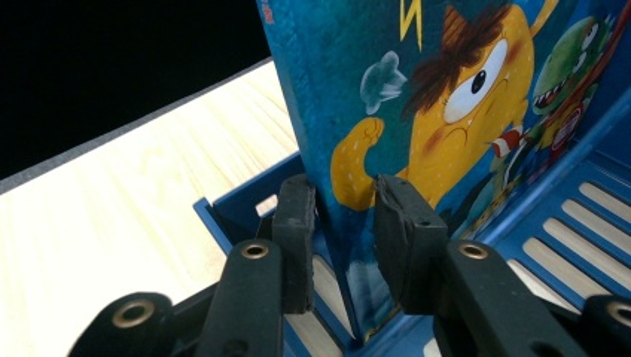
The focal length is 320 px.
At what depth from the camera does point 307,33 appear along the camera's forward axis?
0.064 meters

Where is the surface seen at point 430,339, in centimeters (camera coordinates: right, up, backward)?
(6.4, -8.9, -17.7)

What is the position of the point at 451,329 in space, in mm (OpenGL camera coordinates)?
(28, -31, -67)

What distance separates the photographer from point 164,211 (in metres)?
0.245

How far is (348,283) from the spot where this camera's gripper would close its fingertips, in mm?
35

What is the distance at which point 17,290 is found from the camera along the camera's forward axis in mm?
214

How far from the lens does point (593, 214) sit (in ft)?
0.723

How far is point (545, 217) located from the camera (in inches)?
8.62

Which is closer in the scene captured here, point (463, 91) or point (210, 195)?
point (463, 91)

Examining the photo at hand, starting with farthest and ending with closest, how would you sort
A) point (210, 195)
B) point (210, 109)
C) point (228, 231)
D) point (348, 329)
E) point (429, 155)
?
point (210, 109) > point (210, 195) > point (348, 329) > point (228, 231) > point (429, 155)

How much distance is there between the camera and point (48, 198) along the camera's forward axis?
26.0 cm

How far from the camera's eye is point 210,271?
0.701 ft

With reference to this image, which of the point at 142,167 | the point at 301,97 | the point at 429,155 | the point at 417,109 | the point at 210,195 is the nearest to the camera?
the point at 301,97

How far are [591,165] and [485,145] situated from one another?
0.154 metres

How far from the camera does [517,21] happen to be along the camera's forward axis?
0.354 ft

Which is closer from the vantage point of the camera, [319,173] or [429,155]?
[319,173]

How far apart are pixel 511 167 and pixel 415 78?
0.140 metres

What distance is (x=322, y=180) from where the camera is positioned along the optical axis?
3.36 inches

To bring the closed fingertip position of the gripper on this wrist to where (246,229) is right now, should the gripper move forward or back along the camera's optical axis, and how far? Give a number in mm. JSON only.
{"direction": "forward", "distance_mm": 50}

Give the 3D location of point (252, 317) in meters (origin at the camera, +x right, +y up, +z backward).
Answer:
(-0.010, -0.022, -0.050)

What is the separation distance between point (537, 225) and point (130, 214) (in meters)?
0.292

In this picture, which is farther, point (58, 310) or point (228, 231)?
point (58, 310)

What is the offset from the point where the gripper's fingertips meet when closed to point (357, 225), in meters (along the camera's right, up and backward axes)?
(0.005, -0.008, 0.010)

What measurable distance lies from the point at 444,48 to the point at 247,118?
0.772ft

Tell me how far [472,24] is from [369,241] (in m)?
0.076

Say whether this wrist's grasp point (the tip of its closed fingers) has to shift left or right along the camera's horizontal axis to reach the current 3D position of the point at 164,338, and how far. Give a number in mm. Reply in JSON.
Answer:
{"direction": "left", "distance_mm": 36}

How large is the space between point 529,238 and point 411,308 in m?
0.178
